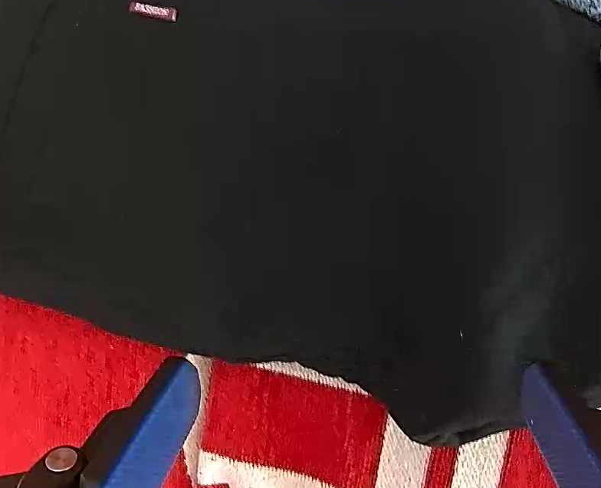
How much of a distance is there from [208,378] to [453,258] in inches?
4.48

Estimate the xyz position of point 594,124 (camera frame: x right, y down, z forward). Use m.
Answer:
(0.127, -0.053, 0.174)

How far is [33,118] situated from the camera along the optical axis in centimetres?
18.3

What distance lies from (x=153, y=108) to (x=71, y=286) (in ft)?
0.260

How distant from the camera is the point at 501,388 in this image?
14.8cm

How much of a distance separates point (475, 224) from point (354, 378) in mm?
74

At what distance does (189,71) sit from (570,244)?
173 mm

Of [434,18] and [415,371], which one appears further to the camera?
[434,18]

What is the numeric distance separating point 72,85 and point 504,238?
0.194 m

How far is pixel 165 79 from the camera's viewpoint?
0.619 ft

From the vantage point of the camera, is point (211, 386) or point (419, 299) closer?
point (419, 299)

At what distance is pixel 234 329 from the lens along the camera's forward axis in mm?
168

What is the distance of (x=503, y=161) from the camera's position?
176 mm

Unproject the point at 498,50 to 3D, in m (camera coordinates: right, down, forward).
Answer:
(0.083, -0.083, 0.178)

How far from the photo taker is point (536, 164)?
17.4cm

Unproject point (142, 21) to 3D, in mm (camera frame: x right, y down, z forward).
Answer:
(-75, -100, 192)

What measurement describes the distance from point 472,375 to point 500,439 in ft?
0.133

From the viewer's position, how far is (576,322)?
0.156m

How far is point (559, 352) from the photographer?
153mm

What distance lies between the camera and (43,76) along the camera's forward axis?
18.6cm
